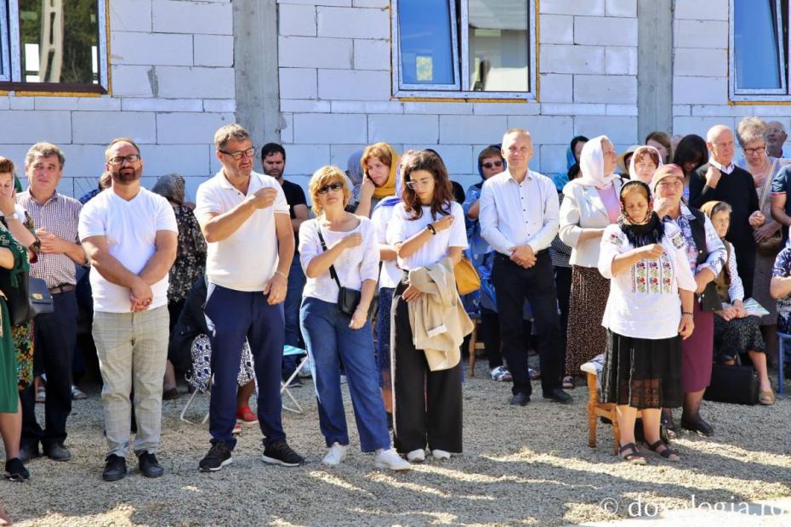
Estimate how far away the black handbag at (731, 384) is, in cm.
745.7
